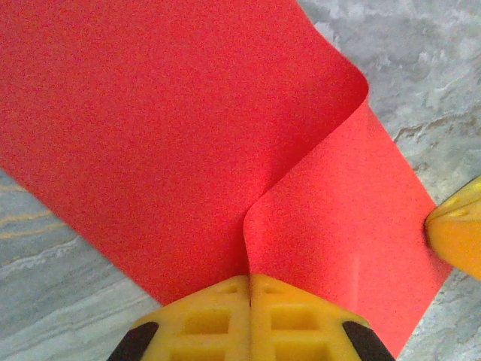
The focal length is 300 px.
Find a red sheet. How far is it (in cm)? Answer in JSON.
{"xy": [162, 120], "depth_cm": 8.4}
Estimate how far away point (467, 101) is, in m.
0.131
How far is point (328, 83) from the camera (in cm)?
10.4
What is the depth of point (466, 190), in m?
0.124
